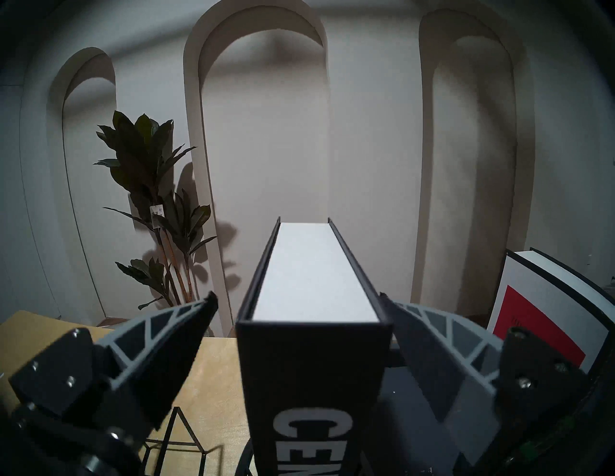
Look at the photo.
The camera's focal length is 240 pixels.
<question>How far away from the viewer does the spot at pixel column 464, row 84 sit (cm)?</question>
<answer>125 cm</answer>
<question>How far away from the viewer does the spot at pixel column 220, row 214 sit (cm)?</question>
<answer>158 cm</answer>
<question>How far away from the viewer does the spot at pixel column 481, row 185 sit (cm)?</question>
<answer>142 cm</answer>
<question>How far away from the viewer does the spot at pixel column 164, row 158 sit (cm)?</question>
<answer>129 cm</answer>
